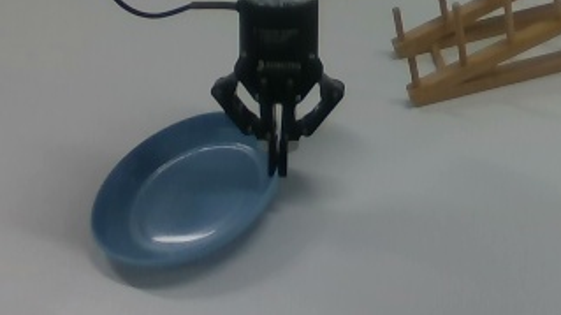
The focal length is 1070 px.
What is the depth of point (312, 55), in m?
1.02
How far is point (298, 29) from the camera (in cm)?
98.8
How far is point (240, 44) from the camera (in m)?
1.01
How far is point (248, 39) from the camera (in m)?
0.99
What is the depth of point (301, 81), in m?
1.02
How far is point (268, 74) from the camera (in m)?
1.02
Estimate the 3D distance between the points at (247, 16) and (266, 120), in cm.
10.8
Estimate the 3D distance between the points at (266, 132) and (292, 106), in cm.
3.9
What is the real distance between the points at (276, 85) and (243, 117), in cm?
4.5
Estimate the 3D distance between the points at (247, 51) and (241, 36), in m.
0.02
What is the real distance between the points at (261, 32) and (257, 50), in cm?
1.8
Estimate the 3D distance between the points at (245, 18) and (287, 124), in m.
0.11
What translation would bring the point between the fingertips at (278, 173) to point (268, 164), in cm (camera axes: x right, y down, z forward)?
-0.9, -1.0, -1.0
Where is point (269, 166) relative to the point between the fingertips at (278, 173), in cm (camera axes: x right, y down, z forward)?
-0.7, -0.9, -1.4
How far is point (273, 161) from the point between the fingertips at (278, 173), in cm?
2.1
